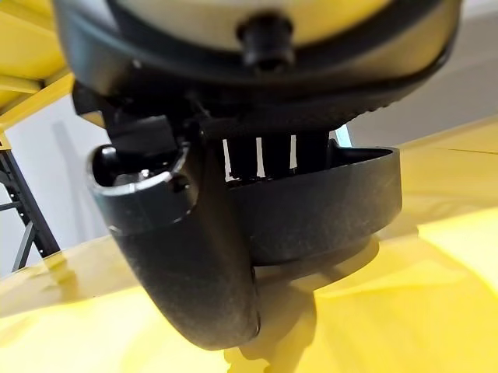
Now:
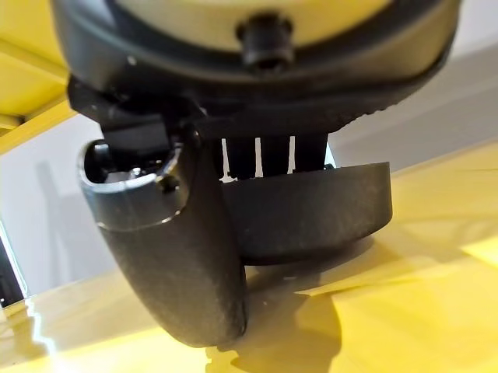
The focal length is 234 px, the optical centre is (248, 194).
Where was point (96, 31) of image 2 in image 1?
on the gripper
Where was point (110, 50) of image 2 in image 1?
on the gripper
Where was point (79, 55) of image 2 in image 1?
on the gripper
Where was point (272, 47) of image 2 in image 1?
on the gripper
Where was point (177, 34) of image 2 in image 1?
on the gripper
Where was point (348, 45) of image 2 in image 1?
on the gripper
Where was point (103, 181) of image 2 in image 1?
on the gripper
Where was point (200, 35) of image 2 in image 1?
on the gripper
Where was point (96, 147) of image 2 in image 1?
on the gripper
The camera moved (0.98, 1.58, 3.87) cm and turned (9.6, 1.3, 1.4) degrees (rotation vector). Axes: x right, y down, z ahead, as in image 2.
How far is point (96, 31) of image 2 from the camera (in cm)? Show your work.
Same point in image 1: it moves with the camera, so can't triangulate
Depth by eye ~ 4.7 cm
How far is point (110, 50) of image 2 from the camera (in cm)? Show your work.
Same point in image 1: it moves with the camera, so can't triangulate
Depth by eye ~ 5.0 cm
